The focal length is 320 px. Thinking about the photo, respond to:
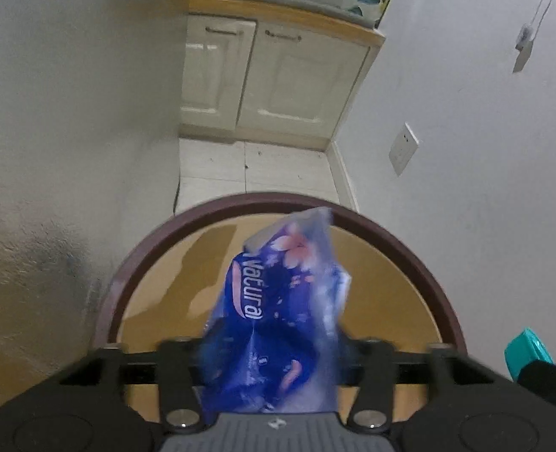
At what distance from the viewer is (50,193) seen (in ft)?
0.64

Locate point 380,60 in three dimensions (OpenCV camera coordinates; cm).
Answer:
(30.2, -49.7, 81.7)

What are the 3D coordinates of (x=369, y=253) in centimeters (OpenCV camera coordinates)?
(7.4, 2.2, 25.0)

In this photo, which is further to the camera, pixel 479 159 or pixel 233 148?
pixel 233 148

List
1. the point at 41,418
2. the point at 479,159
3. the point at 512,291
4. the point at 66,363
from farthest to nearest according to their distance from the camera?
the point at 479,159 → the point at 512,291 → the point at 66,363 → the point at 41,418

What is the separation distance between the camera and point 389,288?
24.8cm

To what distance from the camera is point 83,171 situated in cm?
25.4

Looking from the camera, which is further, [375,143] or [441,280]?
[375,143]

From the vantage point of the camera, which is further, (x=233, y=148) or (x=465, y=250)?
(x=233, y=148)

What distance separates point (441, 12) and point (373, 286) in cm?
68.1

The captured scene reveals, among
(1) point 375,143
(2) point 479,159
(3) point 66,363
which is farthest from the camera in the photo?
(1) point 375,143

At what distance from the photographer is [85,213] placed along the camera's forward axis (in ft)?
0.89

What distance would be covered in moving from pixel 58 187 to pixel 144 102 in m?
0.28

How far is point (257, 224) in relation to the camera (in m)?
0.23

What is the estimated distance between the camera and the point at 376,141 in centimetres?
83.3

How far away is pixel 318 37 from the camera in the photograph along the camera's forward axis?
799 millimetres

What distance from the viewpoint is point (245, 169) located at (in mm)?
1014

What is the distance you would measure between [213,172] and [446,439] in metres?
0.98

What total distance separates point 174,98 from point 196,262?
0.62m

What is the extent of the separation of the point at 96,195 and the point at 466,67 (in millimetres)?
659

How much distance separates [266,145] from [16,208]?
3.328ft

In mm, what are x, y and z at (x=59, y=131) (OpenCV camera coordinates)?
(-168, -77, 196)

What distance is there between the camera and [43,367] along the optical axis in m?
0.17
